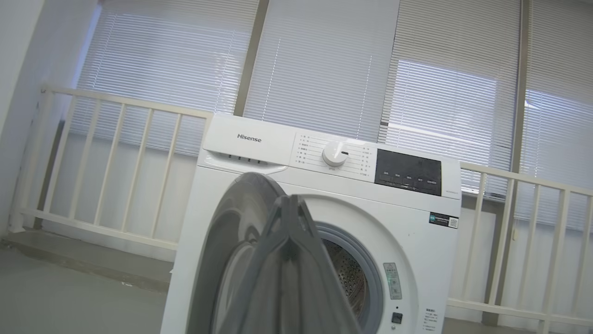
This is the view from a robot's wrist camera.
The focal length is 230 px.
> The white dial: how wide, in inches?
2.1
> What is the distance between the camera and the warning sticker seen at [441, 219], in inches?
18.0
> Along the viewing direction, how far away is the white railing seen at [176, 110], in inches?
41.6
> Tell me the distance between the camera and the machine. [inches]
18.2
